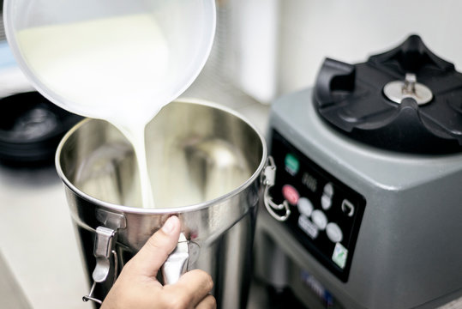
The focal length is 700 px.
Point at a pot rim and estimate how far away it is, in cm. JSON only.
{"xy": [165, 209], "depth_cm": 57.5}
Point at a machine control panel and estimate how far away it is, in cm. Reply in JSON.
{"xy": [317, 208], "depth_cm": 67.7}
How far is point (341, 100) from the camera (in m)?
0.694
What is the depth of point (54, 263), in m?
0.808
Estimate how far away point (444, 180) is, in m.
0.612
